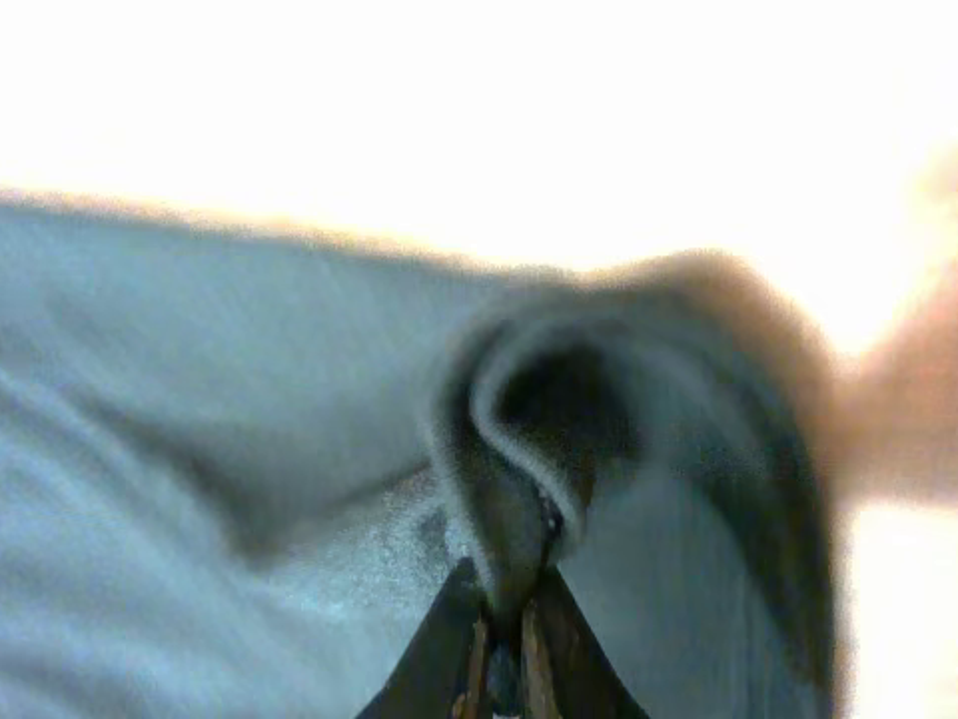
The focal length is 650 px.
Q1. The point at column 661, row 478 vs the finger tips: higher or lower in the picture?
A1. Higher

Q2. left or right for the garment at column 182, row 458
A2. Left

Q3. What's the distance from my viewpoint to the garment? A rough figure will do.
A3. 175 millimetres

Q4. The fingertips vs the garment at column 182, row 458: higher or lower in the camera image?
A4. Lower

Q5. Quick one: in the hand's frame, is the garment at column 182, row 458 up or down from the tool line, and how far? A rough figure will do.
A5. 27 millimetres down

